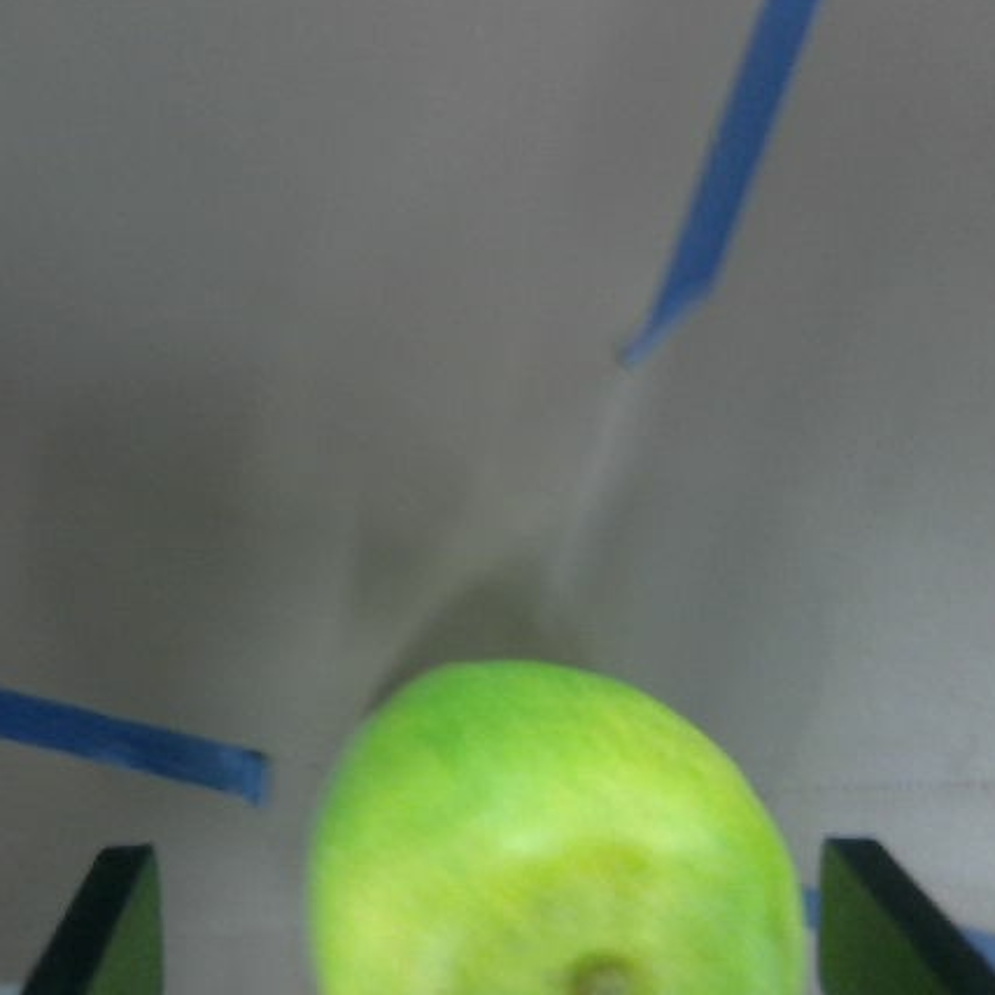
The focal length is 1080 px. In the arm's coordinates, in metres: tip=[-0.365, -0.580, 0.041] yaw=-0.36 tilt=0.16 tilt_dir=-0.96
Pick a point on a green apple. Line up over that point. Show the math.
Green apple: pixel (553, 849)
Spot straight below the gripper: (481, 864)
Offset right in the picture: about 0.011 m
Offset up in the picture: about 0.003 m
Picture right, in the arm's axes = (cos(yaw), sin(yaw)) = (cos(-0.36), sin(-0.36)) = (0.936, -0.352)
Picture up, in the arm's axes = (-sin(yaw), cos(yaw)) = (0.352, 0.936)
Move = offset right * picture right + offset up * picture up = 0.011 * (0.936, -0.352) + 0.003 * (0.352, 0.936) = (0.011, -0.001) m
Target = tip + move = (-0.365, -0.580) + (0.011, -0.001) = (-0.354, -0.581) m
Length of the move = sqrt(0.011^2 + (-0.001)^2) = 0.011 m
Lined up to begin with (within 0.02 m)? 0.011 < 0.02, so yes
